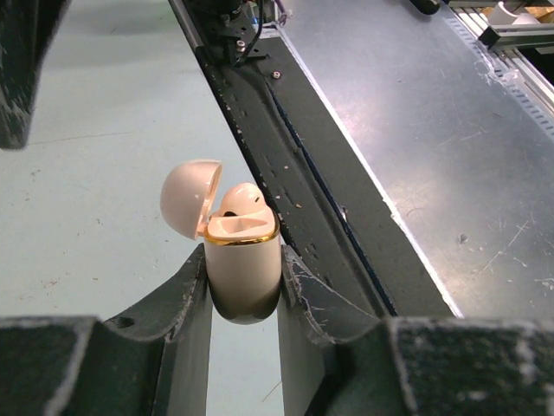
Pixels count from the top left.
| proximity winner the cream earbud at (241,199) vs the metal plate at (472,156) | the cream earbud |
| the surface at (145,230) minus the case at (242,269) depth | 20.1 cm |
| the black base bar at (290,165) distance to camera | 38.1 cm |
| distance camera to the surface at (410,101) | 50.2 cm |
| the surface at (523,220) observed depth | 44.8 cm |
